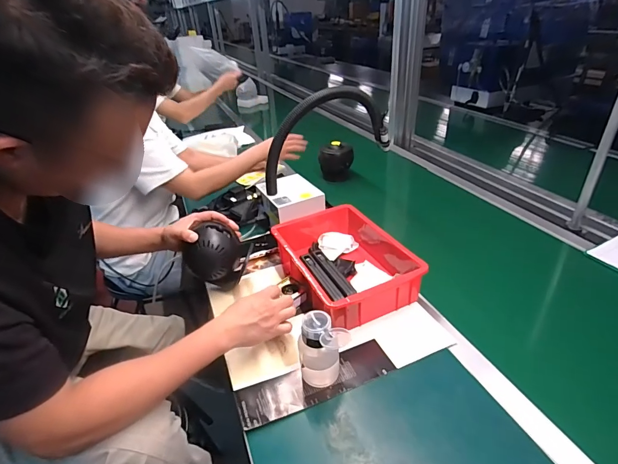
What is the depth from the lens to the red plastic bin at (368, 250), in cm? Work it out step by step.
Edges: (295, 219), (397, 309)
Actual span across the view: about 29.2 cm
Span in the image = sqrt((397 - 295)^2 + (309 - 219)^2) = 136 px
Focal length: about 360 px
Distance = focal length * actual span / span in the image = 360 * 29.2 / 136 = 77.3 cm
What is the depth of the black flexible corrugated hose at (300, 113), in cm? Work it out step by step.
Edges: (266, 161), (385, 114)
Actual span across the view: about 30.5 cm
Span in the image = sqrt((385 - 266)^2 + (161 - 114)^2) = 128 px
Distance = focal length * actual span / span in the image = 360 * 30.5 / 128 = 85.8 cm
